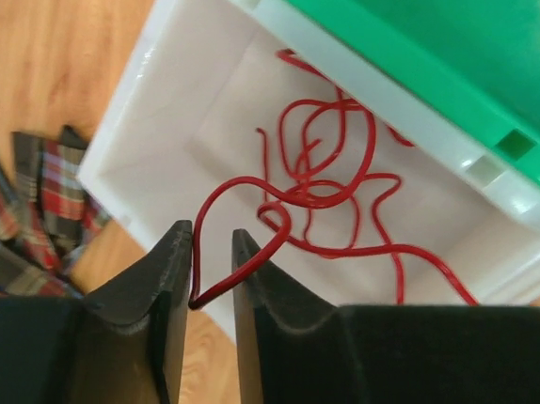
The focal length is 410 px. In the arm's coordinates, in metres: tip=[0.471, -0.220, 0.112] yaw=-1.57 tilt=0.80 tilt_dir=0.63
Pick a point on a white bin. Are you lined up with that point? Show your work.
White bin: pixel (137, 94)
Where the gripper would land, going straight down: (296, 184)
Gap right in the picture ≈ -0.045 m
Gap up in the picture ≈ 0.048 m
Picture right, in the arm's axes = (cos(yaw), sin(yaw)) = (cos(-1.57), sin(-1.57)) = (0.001, -1.000)
Picture up, in the arm's axes = (-sin(yaw), cos(yaw)) = (1.000, 0.001)
Move = gap right × picture right + gap up × picture up = -0.045 × (0.001, -1.000) + 0.048 × (1.000, 0.001) = (0.048, 0.045) m
New position = tip + move = (0.471, -0.220) + (0.048, 0.045) = (0.519, -0.175) m
Length of the move = √(0.048² + 0.045²) = 0.066 m
Lined up (within 0.02 m)? 0.066 ≥ 0.02, so no
